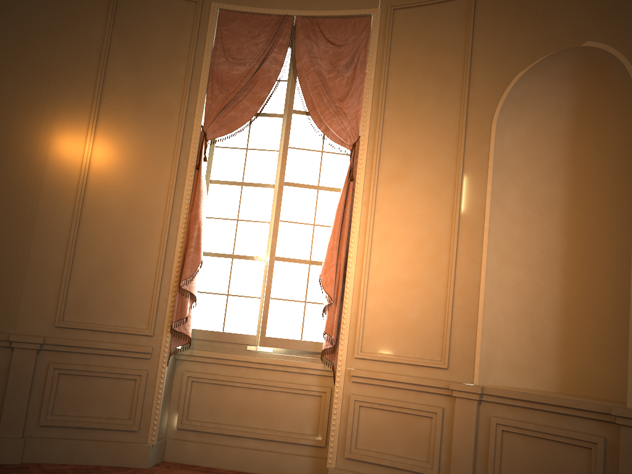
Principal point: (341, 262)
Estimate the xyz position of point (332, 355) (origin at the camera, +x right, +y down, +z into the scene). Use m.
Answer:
(-0.07, 0.71, 4.19)

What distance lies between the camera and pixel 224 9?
4603mm

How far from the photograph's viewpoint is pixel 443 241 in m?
3.91

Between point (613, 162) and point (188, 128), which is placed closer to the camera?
point (613, 162)

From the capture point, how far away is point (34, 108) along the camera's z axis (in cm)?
412

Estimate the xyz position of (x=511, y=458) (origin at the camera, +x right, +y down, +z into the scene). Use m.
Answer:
(1.06, 1.22, 3.40)

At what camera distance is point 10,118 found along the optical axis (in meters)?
4.04

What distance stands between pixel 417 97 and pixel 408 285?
1447 mm

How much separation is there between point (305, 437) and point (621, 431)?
2260 millimetres

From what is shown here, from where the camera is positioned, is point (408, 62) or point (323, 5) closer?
point (408, 62)

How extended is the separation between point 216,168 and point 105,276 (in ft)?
4.16

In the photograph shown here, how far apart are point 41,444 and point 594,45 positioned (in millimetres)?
4640

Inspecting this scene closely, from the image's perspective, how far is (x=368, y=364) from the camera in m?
3.99

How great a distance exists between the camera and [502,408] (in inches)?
137

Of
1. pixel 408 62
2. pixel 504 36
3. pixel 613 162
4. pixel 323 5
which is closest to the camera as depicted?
pixel 613 162

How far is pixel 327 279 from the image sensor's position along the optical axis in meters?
4.10

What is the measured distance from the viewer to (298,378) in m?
4.34

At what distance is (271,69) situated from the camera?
4.52 m

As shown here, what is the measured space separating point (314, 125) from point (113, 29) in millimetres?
1779

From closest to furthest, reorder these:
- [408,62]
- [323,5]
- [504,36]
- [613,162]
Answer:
[613,162], [504,36], [408,62], [323,5]

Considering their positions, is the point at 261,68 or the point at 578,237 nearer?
the point at 578,237

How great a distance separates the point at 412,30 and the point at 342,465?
335cm

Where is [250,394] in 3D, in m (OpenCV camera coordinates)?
(-0.72, 1.05, 4.36)
